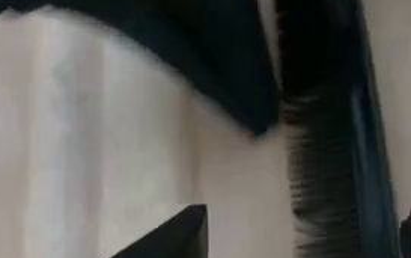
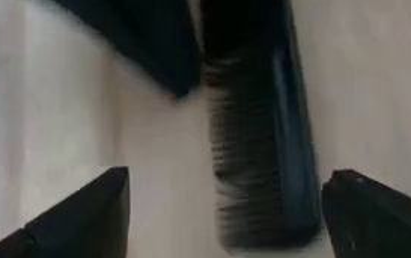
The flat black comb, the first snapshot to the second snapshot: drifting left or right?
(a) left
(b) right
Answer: a
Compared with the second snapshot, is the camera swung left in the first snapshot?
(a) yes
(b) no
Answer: a
